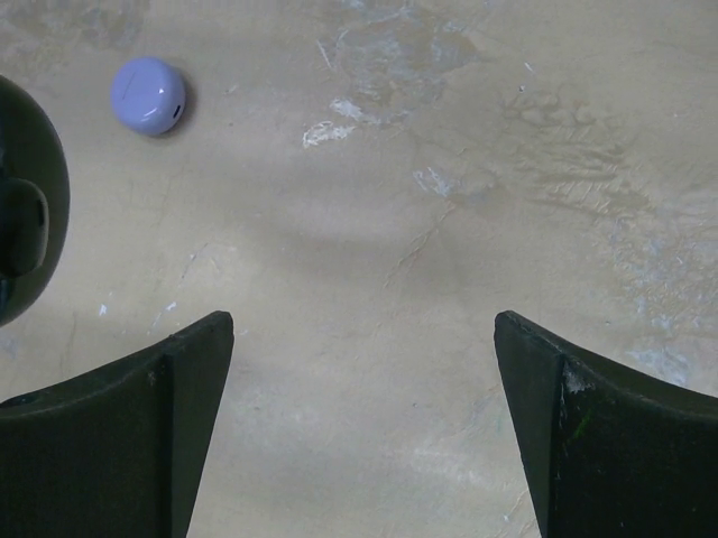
Out of the larger shiny black dome seen at <22, 224> and the tiny smooth lavender earbud seen at <149, 95>, the one further from the camera is the tiny smooth lavender earbud.
The front-to-back separation from point <38, 270> back to point <513, 177> is 16.6 cm.
Looking through the camera, point <68, 21> is about 31.5 cm away.
From the look of it, point <110, 154> is 30.6 cm from the camera.
The direct distance between the tiny smooth lavender earbud seen at <149, 95> and point <38, 270> works out to 23.4 cm.
